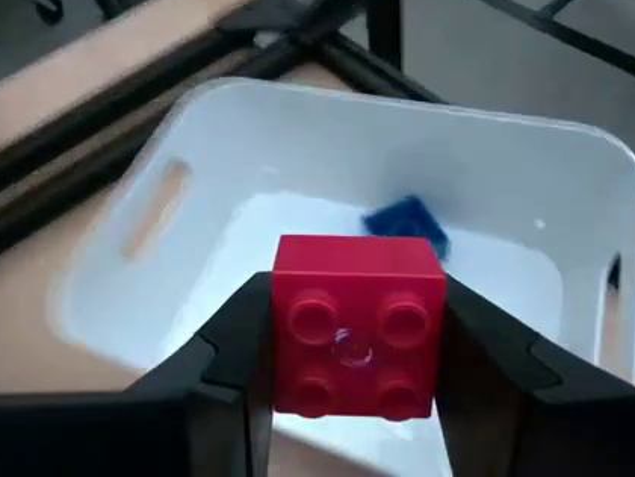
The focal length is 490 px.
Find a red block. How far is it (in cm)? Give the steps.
Location: (359, 285)
Edge pixels: (356, 413), (359, 236)
Apparent span = √((359 - 356)² + (413 - 236)²) = 177 px
Actual span ≈ 3.3 cm
Distance = focal length × actual span / apparent span = 490 × 3.3 / 177 = 9.1 cm
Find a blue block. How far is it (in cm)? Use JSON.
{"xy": [402, 220], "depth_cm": 24.5}
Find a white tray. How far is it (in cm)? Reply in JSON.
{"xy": [284, 158], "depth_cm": 27.1}
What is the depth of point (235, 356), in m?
0.066
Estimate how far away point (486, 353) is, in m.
0.070
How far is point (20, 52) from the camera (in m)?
1.919
